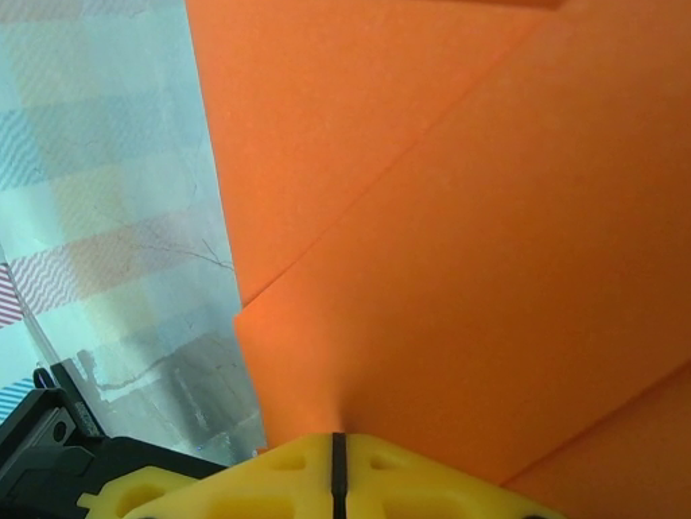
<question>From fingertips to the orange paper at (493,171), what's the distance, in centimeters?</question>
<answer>approximately 6.2 cm</answer>
